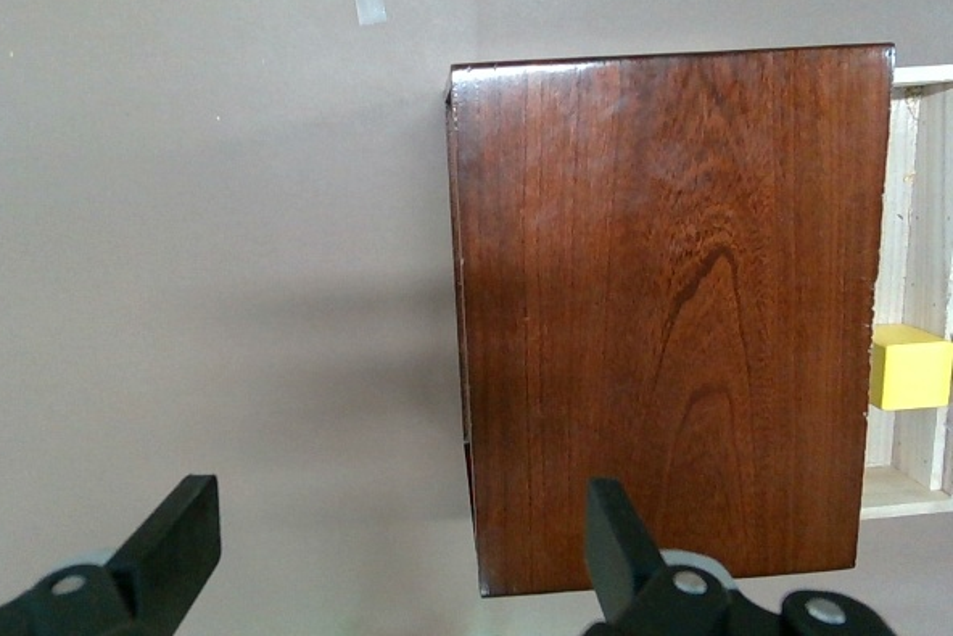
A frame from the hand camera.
In the pointing direction, the distance still to close between the jaws and the yellow block is twenty-six centimetres.
The lateral shift required before the jaws line up with the yellow block is thirty-three centimetres to the right.
